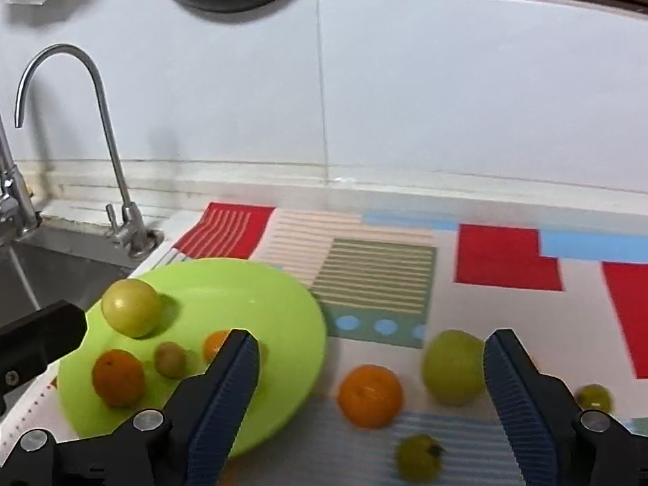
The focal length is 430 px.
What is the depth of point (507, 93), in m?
0.391
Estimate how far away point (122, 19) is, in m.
0.421
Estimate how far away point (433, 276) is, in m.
0.393
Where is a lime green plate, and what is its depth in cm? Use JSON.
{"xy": [210, 295], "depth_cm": 36.1}
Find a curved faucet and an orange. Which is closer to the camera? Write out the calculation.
Curved faucet: at (129, 233), depth ≈ 43.9 cm
Orange: at (370, 395), depth ≈ 24.1 cm
Depths: 24.1 < 43.9
Closer: orange
